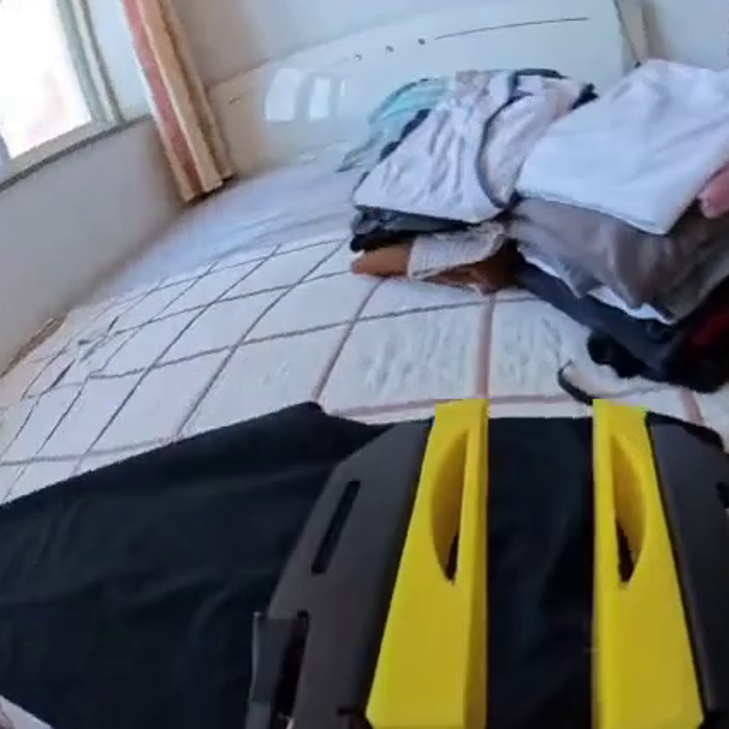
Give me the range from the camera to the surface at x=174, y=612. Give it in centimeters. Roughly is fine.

Maybe 45 cm.

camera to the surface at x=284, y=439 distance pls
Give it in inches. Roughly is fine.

Depth: 23 in.

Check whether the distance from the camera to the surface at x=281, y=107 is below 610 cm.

Yes.

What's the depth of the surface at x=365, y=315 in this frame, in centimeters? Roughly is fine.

85 cm, roughly.

